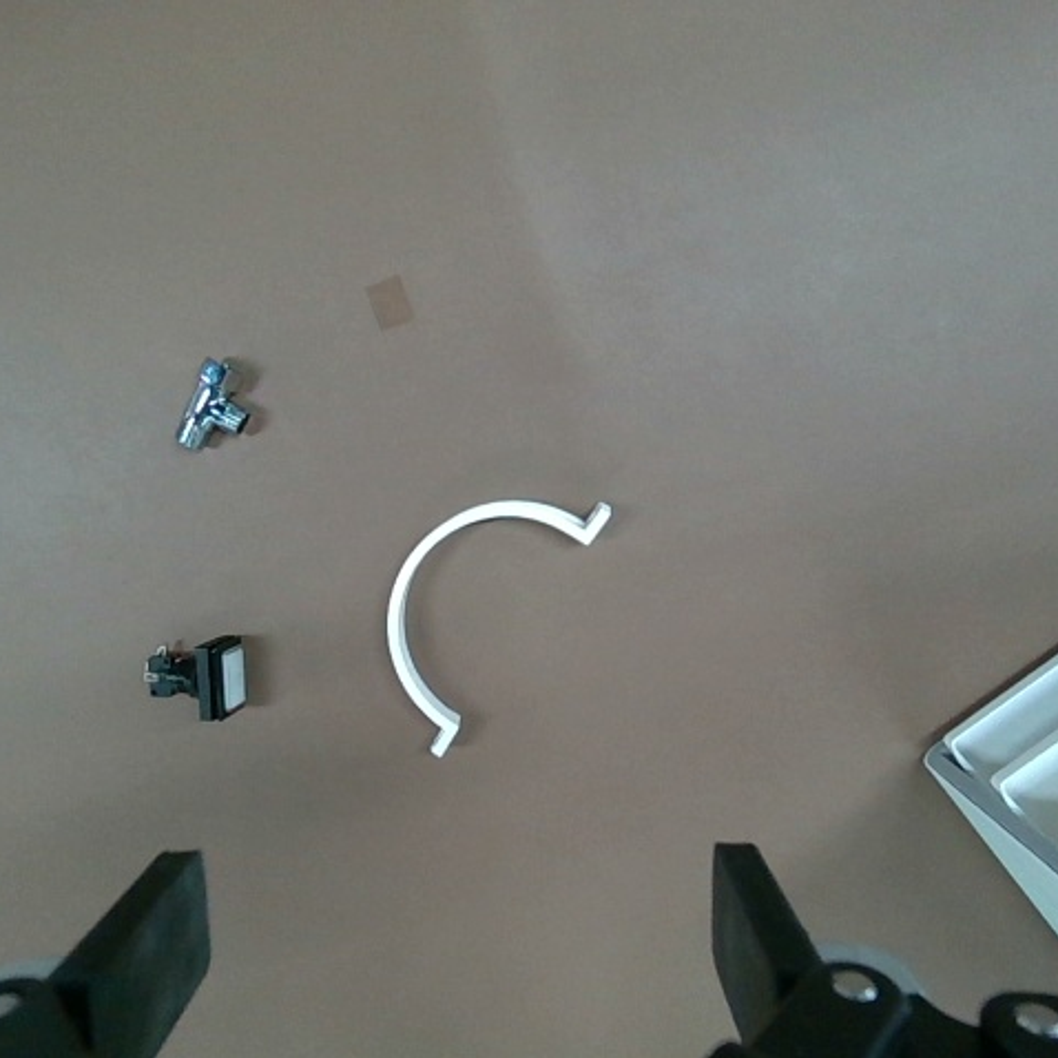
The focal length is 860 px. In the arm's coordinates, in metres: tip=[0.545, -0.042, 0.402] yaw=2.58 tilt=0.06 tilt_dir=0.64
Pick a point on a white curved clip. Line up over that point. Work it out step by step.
White curved clip: pixel (587, 530)
Going straight down, the gripper lands at: (515, 548)
Offset right in the picture ≈ 0.047 m
Offset up in the picture ≈ 0.014 m
Picture right, in the arm's axes = (cos(yaw), sin(yaw)) = (cos(2.58), sin(2.58)) = (-0.846, 0.533)
Picture up, in the arm's axes = (-sin(yaw), cos(yaw)) = (-0.533, -0.846)
Move = offset right · picture right + offset up · picture up = 0.047 · (-0.846, 0.533) + 0.014 · (-0.533, -0.846) = (-0.047, 0.013) m
New position = tip + move = (0.545, -0.042) + (-0.047, 0.013) = (0.498, -0.029) m
Distance to move = √((-0.047)² + 0.013²) = 0.049 m
Already lined up (within 0.02 m)? 0.049 ≥ 0.02, so no
